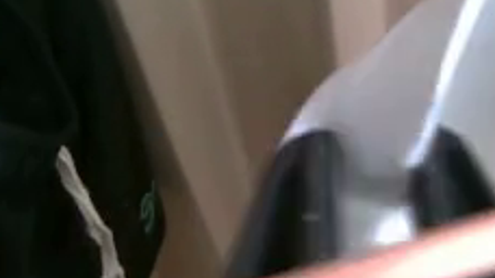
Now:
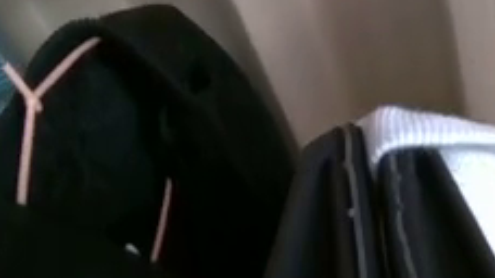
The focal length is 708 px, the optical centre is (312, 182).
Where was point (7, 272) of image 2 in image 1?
out of view
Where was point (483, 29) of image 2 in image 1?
out of view
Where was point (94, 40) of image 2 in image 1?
out of view
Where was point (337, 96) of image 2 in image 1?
out of view
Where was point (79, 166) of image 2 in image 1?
out of view
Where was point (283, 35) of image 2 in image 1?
out of view
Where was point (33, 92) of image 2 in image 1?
out of view
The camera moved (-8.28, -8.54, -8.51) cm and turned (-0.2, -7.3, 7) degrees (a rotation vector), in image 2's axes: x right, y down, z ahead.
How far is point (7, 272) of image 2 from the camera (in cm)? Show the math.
Same point in image 1: out of view, so can't triangulate
Estimated depth: about 31.8 cm
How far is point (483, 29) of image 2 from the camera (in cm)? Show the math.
Same point in image 1: out of view, so can't triangulate
Estimated depth: about 77.8 cm
